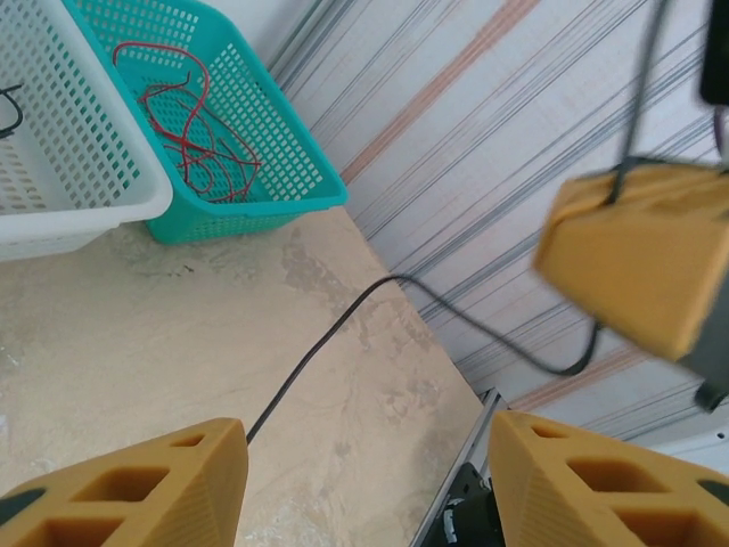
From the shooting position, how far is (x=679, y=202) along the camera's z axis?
115 mm

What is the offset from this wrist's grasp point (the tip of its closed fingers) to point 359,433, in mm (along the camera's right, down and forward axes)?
(-1, 153, 417)

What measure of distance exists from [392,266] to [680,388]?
0.495 metres

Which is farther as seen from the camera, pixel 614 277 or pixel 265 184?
pixel 265 184

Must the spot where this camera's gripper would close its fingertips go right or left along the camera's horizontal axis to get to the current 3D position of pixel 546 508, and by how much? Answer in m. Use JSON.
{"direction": "right", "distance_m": 0.027}

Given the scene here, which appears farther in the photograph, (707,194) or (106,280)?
(106,280)

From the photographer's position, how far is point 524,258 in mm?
728

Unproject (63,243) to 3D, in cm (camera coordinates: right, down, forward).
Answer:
(-23.6, -2.2, 35.0)

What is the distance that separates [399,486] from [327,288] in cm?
26.6

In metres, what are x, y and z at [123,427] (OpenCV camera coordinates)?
(-0.184, 0.122, 0.342)

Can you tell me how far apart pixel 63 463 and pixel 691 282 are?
1.215 ft

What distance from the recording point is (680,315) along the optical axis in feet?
0.343

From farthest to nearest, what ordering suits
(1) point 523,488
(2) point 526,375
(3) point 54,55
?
(2) point 526,375 > (3) point 54,55 > (1) point 523,488

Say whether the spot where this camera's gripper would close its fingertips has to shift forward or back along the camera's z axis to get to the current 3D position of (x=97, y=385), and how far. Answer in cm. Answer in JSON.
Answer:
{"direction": "forward", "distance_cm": 25.2}

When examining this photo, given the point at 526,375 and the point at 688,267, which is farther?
the point at 526,375

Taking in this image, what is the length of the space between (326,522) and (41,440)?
0.824 feet

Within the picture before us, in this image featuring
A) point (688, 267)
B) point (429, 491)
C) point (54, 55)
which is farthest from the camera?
point (429, 491)

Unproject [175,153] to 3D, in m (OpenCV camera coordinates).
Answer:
(-0.232, -0.148, 0.556)

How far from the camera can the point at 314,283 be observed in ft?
2.006

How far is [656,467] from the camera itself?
6.6 centimetres

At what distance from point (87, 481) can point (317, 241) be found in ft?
2.012

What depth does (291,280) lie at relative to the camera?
0.580 metres

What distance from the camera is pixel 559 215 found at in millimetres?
114

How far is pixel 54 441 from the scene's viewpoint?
30.7 centimetres

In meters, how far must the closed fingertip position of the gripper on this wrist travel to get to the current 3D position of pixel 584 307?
0.068

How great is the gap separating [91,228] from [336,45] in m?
0.645

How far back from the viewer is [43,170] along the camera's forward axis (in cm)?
40.6
